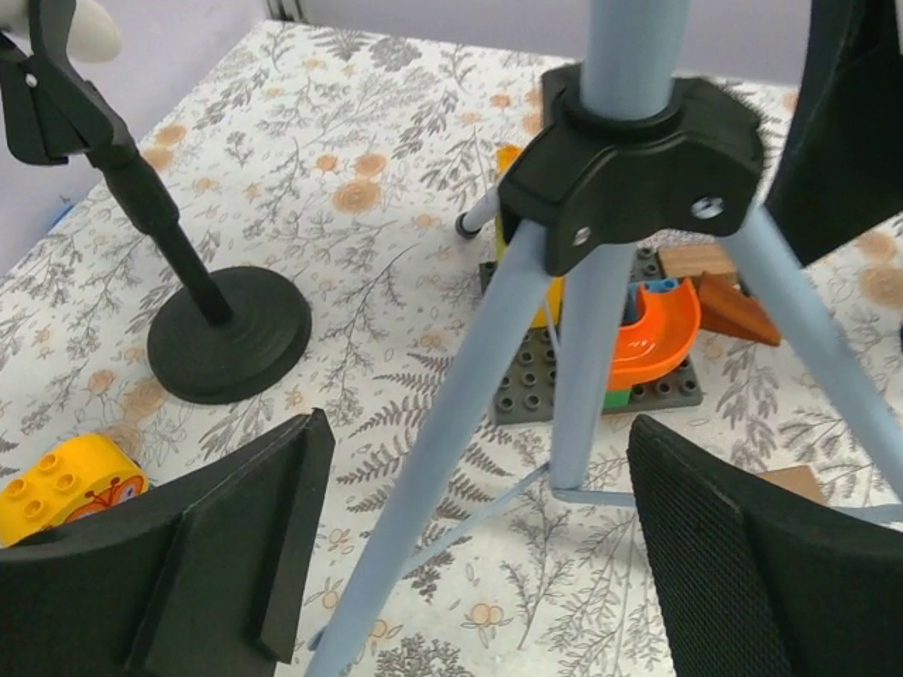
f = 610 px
**When listing objects in order starting from the image's left edge, does the small brown wooden block seen at (732, 310) come before or after the gripper?
A. before
B. after**
B.

**Making a two-panel strip of the small brown wooden block seen at (732, 310) and the white microphone seen at (96, 41) arranged as they are in the photo, which panel goes on the left, the white microphone seen at (96, 41) or the small brown wooden block seen at (732, 310)?
A. the small brown wooden block
B. the white microphone**
B.

**To move the white microphone seen at (96, 41) off the picture by the shortest route, should it be slid right or left?
A. right
B. left**
B.

**If the photo were flipped upside down, which of the small brown wooden block seen at (732, 310) or the white microphone seen at (96, 41) would end up nearer the bottom edge?
A. the small brown wooden block
B. the white microphone**
B.

